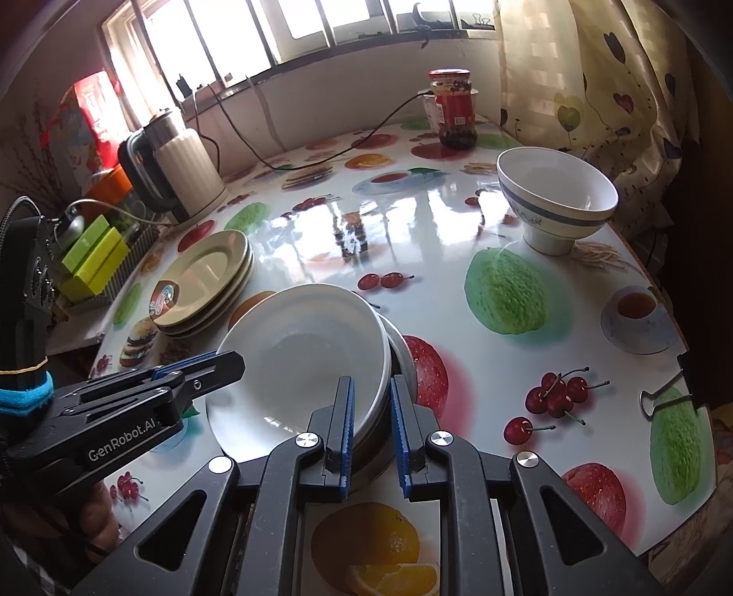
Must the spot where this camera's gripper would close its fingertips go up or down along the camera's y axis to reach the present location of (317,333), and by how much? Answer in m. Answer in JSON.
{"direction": "up", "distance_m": 0.024}

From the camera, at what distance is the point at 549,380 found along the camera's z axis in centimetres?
15.5

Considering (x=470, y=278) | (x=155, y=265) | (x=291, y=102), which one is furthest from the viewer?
(x=291, y=102)

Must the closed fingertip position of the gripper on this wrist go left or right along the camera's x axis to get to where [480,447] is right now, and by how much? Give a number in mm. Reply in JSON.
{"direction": "right", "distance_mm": 67}

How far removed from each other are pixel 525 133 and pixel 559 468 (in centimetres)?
58.0

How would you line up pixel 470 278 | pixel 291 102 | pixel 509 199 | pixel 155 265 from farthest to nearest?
pixel 291 102, pixel 155 265, pixel 470 278, pixel 509 199

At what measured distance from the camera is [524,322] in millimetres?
186

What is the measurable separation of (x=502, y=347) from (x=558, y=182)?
0.170 m

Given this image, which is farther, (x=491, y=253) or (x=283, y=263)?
(x=283, y=263)

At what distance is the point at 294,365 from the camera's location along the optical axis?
0.163 meters

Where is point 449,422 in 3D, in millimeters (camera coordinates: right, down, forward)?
(51, 69, 159)

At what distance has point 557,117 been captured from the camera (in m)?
0.333

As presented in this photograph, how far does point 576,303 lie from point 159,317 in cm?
40.3

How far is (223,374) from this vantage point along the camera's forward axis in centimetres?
14.4

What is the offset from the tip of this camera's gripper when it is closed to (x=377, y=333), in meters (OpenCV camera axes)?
(0.004, -0.026, 0.005)

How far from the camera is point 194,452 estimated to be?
0.182m

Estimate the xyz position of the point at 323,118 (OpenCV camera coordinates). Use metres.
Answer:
(-0.101, -0.452, 0.543)

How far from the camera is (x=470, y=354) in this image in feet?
0.603

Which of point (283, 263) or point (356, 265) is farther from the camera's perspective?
point (283, 263)

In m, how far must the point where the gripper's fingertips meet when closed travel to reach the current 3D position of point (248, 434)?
0.074

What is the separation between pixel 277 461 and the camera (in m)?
0.067

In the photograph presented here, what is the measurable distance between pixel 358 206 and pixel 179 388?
290mm

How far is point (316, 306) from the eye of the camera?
16.3 cm

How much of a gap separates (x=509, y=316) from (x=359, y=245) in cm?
16.3

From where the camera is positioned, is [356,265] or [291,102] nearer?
[356,265]

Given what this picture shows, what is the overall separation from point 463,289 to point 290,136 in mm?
603

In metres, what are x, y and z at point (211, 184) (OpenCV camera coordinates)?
(-0.310, -0.254, 0.463)
